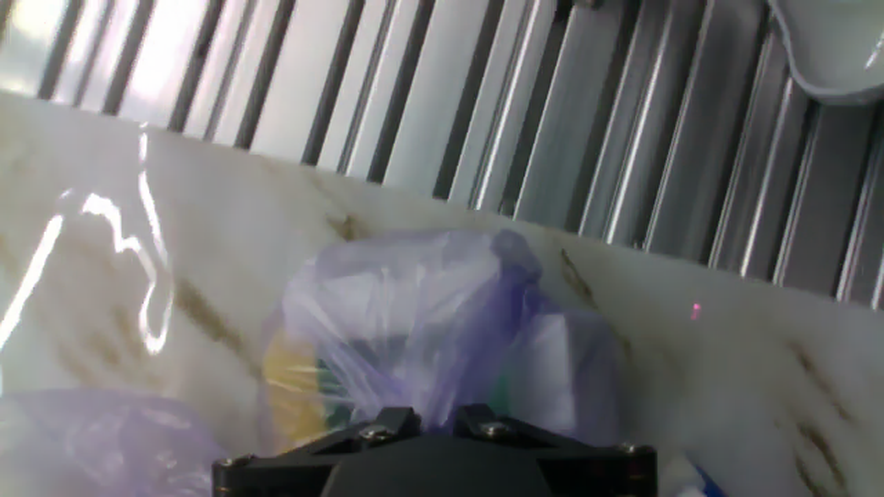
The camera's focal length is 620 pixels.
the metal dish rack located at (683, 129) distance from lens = 300 millimetres
